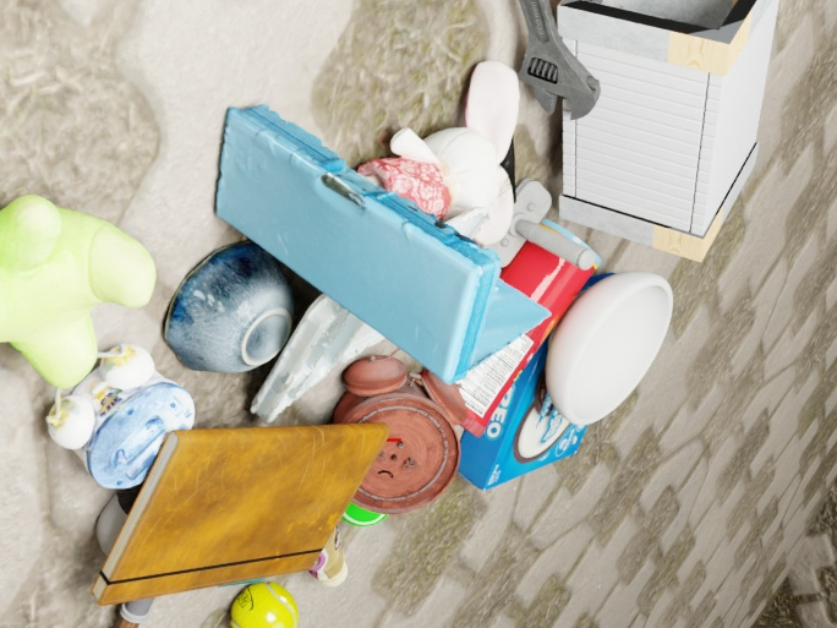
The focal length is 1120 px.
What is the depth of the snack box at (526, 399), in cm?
129.4
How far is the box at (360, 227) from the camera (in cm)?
75.2
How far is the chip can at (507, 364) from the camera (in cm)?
111.8
